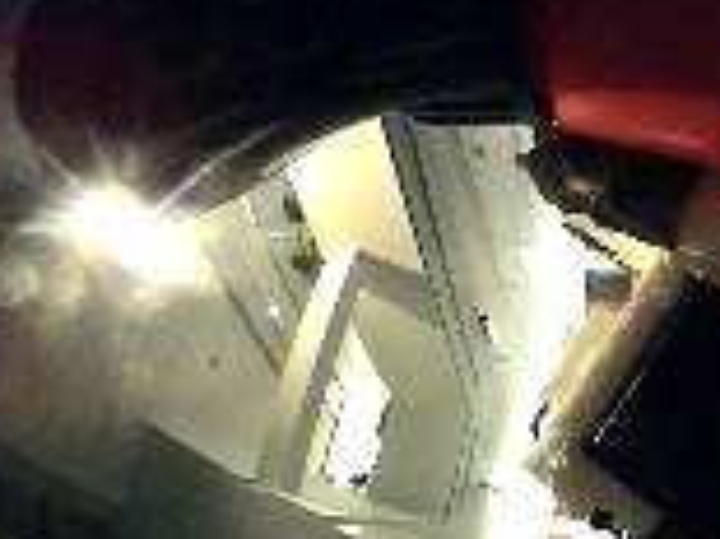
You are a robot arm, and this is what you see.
Relative to the camera, pixel (360, 239) sits at a depth of 12.5 ft.
The camera is separated from pixel (462, 216) by 12.8 ft.
Looking through the camera, pixel (457, 448) is about 11.9 ft away.
Between pixel (313, 522) and pixel (192, 457), the lens is nearest to pixel (313, 522).
The real-world distance between pixel (411, 485) and pixel (313, 522) is approximately 6.0 ft.
Pixel (392, 318) and pixel (192, 457) are 9.0 ft apart.
From the lens, pixel (392, 318) is about 13.2 ft away.
The distance between the lens and pixel (411, 485) is 12.0 ft.
